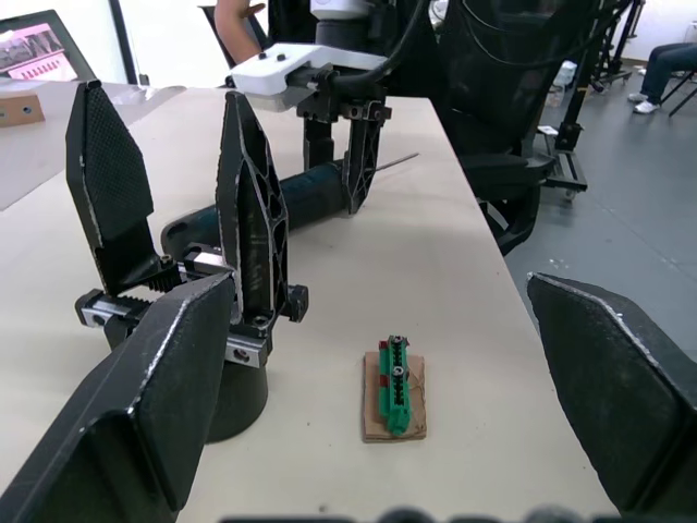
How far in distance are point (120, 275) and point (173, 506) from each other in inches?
4.51

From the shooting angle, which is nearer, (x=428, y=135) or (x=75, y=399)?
(x=75, y=399)

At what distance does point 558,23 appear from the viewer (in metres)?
0.801

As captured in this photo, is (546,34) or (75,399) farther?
(546,34)

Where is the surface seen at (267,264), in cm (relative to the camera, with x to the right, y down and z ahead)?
(-2.7, 0.2, 14.0)

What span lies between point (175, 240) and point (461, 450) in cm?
18.3

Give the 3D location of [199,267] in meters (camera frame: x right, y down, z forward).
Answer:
(-0.062, 0.003, 0.179)

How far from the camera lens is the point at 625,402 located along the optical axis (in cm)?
6.7

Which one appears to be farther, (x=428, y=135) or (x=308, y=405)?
(x=428, y=135)

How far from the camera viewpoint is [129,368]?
0.062 meters

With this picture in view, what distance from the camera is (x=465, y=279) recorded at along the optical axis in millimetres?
288

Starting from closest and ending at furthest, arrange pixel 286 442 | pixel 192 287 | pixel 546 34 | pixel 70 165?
1. pixel 192 287
2. pixel 70 165
3. pixel 286 442
4. pixel 546 34

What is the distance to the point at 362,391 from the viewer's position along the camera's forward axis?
0.208 m

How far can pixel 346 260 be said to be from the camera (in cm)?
29.8

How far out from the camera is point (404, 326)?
24.7 cm

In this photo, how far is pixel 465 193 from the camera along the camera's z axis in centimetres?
39.7

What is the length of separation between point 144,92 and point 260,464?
67.6cm

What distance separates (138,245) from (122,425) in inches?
4.83

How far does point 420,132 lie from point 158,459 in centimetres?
52.9

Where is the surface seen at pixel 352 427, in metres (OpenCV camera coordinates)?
(0.001, 0.075, 0.192)

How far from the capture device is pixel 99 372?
6.2 cm

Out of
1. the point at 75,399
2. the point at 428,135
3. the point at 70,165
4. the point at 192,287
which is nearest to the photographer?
the point at 75,399
